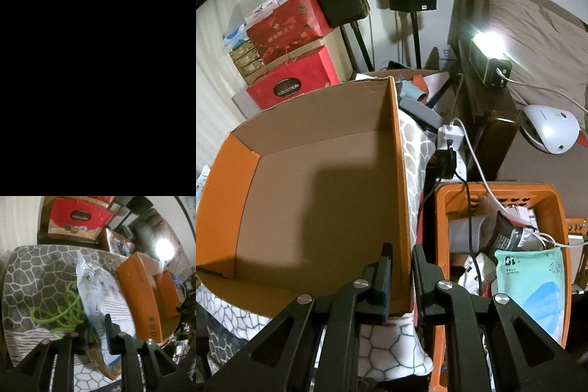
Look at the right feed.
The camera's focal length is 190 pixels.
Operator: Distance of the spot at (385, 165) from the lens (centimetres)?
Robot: 24.3 cm
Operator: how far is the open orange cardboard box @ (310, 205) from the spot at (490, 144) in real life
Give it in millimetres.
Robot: 346 mm
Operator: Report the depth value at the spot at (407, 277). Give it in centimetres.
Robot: 10.1 cm
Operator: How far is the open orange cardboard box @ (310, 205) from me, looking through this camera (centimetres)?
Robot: 23.5 cm
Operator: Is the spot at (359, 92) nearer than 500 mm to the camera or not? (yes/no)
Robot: Yes
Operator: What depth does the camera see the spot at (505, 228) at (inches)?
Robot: 8.7 in
